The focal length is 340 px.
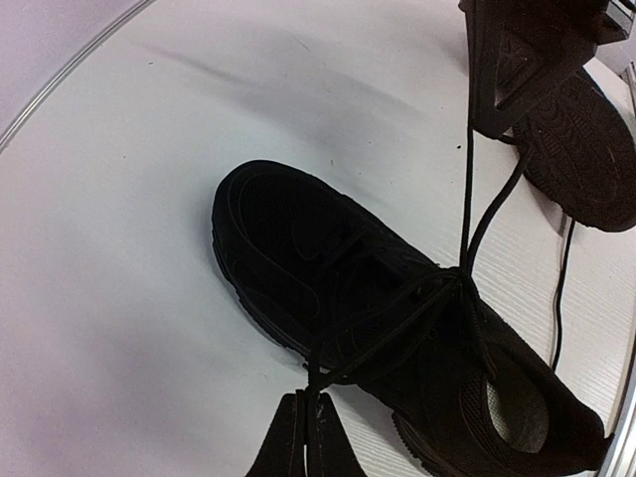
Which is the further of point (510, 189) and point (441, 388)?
point (510, 189)

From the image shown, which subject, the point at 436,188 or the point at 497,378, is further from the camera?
the point at 436,188

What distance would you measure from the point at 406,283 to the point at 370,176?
0.139 metres

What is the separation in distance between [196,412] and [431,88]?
1.174 ft

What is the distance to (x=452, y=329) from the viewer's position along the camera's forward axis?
145 millimetres

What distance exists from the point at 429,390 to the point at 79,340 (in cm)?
24.6

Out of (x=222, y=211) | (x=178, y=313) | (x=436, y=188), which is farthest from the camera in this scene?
(x=436, y=188)

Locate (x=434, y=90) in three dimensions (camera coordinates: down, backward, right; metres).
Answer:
(-0.145, -0.311, 0.129)

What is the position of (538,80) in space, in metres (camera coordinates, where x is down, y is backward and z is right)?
(-0.075, -0.129, 0.113)

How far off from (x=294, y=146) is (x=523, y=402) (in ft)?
0.800

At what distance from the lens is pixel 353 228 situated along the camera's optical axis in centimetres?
17.7

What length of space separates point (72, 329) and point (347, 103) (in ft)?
1.004

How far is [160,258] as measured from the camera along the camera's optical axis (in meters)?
0.238

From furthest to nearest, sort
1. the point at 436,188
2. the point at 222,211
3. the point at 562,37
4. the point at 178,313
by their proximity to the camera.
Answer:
the point at 436,188
the point at 178,313
the point at 222,211
the point at 562,37

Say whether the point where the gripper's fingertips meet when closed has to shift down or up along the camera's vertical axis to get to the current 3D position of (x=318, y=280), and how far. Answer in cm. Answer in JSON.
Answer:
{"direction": "up", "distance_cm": 2.8}

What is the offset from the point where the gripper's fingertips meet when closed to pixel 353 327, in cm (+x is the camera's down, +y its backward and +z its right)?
(-0.5, -6.6, 2.1)

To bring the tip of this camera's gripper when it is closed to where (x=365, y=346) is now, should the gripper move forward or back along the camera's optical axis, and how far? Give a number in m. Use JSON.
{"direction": "forward", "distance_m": 0.061}

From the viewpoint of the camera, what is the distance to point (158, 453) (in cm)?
18.9

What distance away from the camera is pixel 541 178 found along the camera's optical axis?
0.267 metres

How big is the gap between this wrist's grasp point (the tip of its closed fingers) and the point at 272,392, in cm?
13.3

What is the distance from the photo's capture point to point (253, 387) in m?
0.212

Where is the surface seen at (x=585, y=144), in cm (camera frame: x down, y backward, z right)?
(-7.5, -21.5, 23.6)

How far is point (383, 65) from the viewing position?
0.318 m

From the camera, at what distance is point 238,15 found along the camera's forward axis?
33.7 centimetres

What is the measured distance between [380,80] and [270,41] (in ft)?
0.409

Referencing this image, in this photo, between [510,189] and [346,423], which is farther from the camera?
[510,189]

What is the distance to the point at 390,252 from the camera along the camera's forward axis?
0.165m
